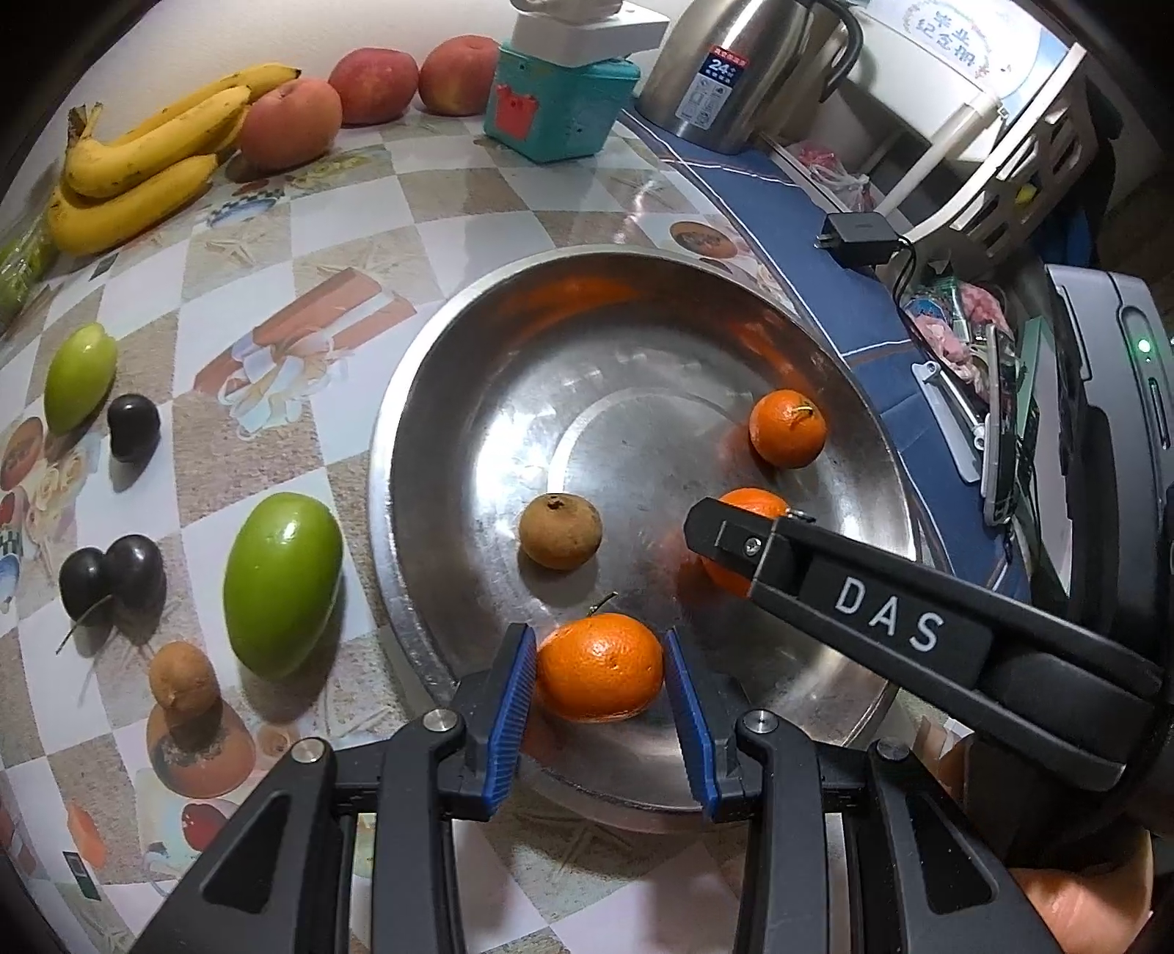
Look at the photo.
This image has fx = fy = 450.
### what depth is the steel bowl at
0.128 m.

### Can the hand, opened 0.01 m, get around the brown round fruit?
Nope.

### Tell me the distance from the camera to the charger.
0.293 m.

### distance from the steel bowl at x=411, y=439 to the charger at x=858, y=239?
0.401 m.

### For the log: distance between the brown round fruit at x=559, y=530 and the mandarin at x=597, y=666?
0.046 m.

